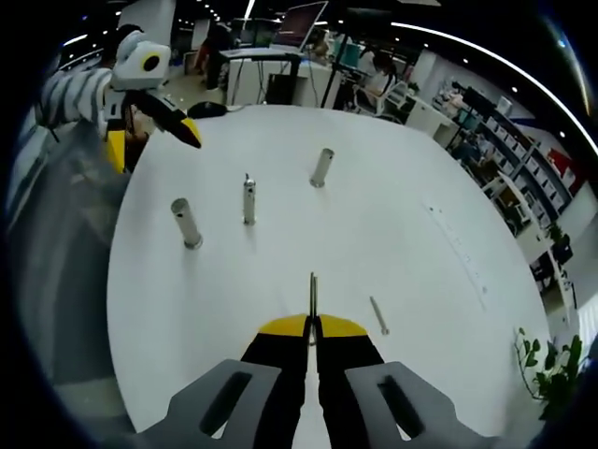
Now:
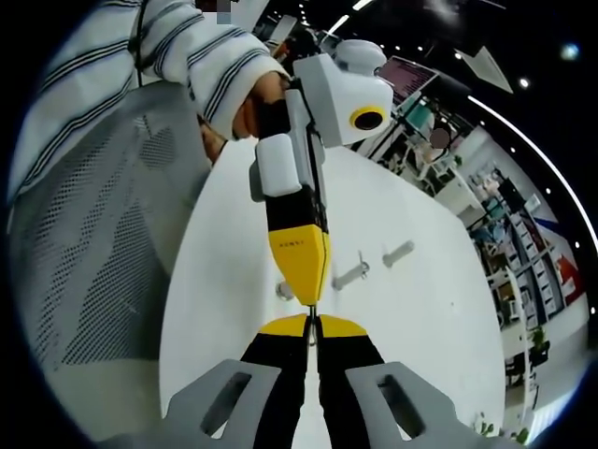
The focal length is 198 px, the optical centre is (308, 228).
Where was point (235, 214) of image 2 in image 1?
[150, 197]
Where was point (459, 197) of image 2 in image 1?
[427, 120]
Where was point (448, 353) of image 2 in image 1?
[446, 265]
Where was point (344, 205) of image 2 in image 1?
[257, 150]
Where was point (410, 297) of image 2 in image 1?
[361, 212]
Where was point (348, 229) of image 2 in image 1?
[261, 168]
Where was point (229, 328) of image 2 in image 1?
[149, 290]
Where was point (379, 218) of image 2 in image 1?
[304, 148]
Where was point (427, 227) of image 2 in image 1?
[376, 143]
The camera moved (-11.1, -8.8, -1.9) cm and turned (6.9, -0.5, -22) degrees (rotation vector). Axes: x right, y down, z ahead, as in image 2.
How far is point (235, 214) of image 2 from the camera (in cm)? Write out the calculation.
In image 1: (150, 197)
Lens distortion: too large to triangulate
Estimated depth ≈ 26.1 cm
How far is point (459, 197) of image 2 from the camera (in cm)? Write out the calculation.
In image 1: (427, 120)
Lens distortion: too large to triangulate
Estimated depth ≈ 257.8 cm
